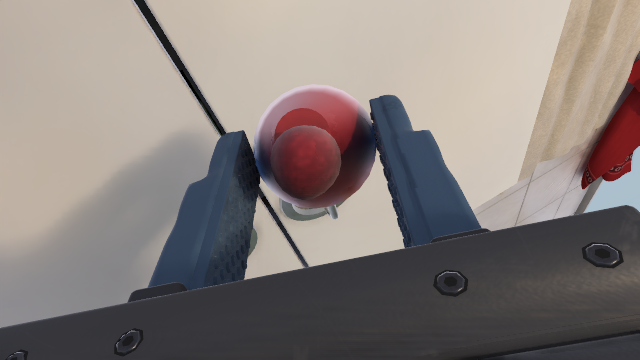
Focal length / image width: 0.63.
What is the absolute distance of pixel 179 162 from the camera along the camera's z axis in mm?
273

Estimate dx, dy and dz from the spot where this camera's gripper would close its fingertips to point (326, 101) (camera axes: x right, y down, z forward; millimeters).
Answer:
(5, -10, -17)

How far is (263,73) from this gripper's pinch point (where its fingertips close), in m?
0.12

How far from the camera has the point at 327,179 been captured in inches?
4.38

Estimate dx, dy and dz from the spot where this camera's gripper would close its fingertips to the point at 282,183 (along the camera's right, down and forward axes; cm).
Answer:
(-0.7, 1.7, -4.2)

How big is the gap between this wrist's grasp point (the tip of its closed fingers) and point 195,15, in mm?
111

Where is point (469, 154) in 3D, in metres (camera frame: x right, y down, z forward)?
(0.166, -0.028, 0.452)

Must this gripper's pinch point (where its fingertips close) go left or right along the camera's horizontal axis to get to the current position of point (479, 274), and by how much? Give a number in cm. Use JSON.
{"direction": "right", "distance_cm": 2.6}

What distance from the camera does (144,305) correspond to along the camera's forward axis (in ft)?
0.23

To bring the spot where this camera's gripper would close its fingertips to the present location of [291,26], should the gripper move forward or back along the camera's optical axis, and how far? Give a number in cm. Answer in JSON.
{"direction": "forward", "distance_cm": 9.1}

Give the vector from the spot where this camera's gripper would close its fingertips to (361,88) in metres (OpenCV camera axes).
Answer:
(0.034, -0.053, 0.153)

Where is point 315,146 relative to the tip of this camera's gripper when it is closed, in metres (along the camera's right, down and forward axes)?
(0.002, 0.007, -0.044)

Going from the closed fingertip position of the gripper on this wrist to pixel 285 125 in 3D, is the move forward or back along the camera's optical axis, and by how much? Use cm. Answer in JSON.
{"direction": "back", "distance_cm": 2.6}

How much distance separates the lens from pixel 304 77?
27.3 cm

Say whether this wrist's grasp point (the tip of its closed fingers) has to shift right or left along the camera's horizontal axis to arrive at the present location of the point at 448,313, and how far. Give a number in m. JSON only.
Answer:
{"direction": "right", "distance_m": 0.020}

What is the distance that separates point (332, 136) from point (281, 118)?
0.66 inches

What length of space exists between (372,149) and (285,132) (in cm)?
4.5

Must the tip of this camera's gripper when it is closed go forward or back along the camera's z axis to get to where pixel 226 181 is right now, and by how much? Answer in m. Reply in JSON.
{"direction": "back", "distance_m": 0.030}

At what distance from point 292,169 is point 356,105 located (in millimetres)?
51

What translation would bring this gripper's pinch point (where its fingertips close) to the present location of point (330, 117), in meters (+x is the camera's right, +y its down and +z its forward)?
(0.006, -0.004, -0.024)
